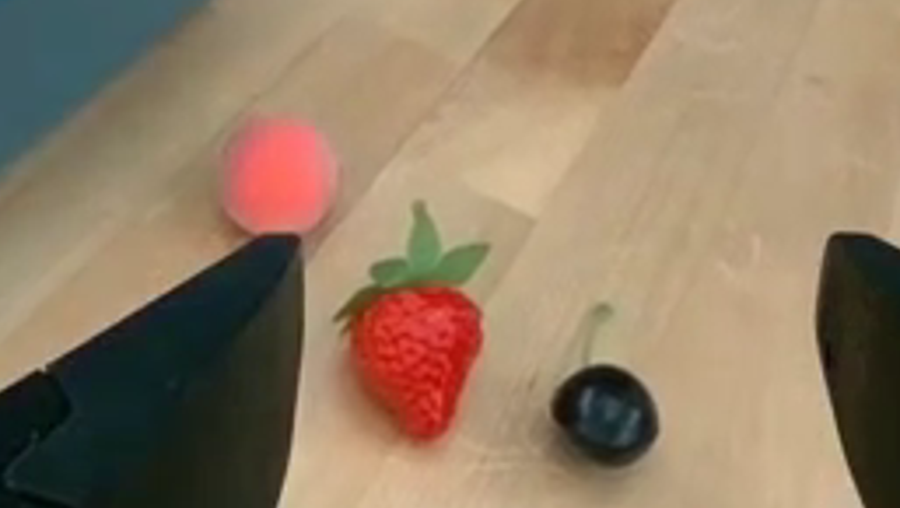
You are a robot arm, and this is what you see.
(1) Which side edge of the frame is the pink ball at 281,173 farthest from: right or left?
Solution: right
(2) Mirror the photo across its vertical centre line. From the dark cherry at 604,401, which way is the strawberry at 407,317 now, left or right?
Solution: right
(3) To nest the dark cherry at 604,401 onto the pink ball, which horizontal direction must the dark cherry at 604,401 move as the camera sees it: left or right?
Solution: left
